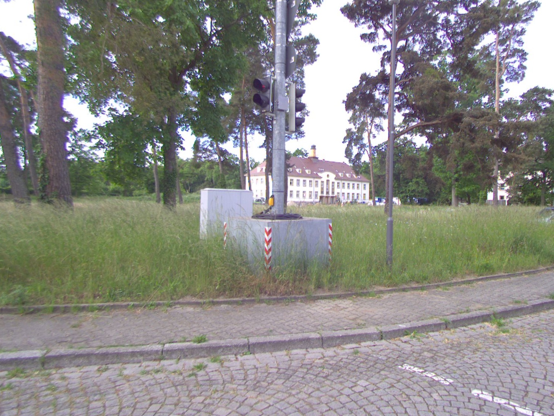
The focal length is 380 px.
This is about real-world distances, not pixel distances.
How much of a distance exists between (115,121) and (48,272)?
37.8 feet

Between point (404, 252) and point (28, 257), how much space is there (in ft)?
19.9

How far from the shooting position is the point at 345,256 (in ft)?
21.2

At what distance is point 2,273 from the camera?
553cm

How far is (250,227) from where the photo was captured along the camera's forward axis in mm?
6136

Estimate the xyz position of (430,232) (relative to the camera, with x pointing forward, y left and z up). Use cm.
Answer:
(893, -377, -59)

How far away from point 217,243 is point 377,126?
235ft

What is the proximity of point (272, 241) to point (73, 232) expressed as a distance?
3.26m

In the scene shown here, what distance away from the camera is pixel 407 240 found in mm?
8391

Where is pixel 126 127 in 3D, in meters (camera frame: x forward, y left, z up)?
(15.90, 6.13, 3.18)

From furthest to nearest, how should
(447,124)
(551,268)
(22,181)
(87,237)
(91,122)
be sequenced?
(447,124) → (91,122) → (22,181) → (551,268) → (87,237)

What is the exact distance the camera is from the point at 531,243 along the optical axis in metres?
8.75

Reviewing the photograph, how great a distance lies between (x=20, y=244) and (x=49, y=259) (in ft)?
1.68

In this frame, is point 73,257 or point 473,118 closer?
point 73,257

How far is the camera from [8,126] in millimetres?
13578

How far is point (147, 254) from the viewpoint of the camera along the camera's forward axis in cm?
609

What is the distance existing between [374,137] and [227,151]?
99.2 feet

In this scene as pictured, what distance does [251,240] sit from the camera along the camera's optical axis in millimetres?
6096

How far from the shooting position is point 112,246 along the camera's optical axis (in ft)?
20.8

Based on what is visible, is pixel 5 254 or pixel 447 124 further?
pixel 447 124

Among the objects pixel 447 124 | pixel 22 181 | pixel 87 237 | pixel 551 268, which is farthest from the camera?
pixel 447 124

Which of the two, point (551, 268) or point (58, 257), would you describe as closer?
point (58, 257)

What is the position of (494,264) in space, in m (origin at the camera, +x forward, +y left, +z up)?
(7.19, -4.32, -1.09)
